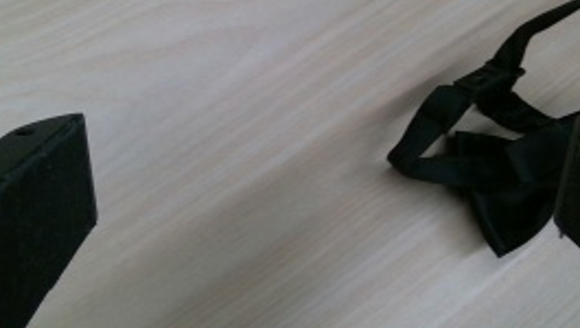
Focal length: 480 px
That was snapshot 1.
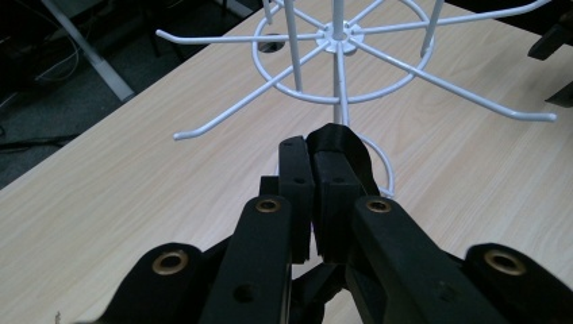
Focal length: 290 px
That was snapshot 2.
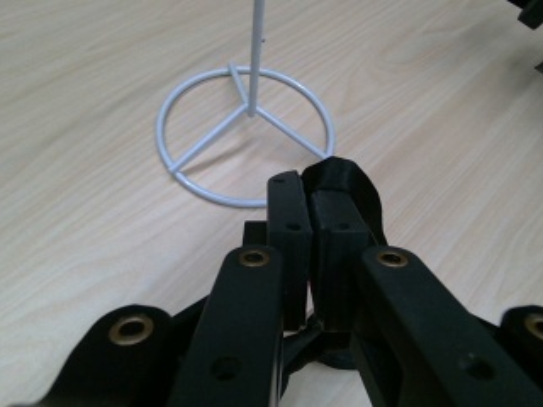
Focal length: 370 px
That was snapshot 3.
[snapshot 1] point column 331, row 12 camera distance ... 20 cm.
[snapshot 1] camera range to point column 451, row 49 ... 20 cm.
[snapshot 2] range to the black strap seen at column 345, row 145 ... 11 cm.
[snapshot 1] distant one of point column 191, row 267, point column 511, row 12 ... Point column 511, row 12.
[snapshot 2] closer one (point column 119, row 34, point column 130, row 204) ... Point column 130, row 204.
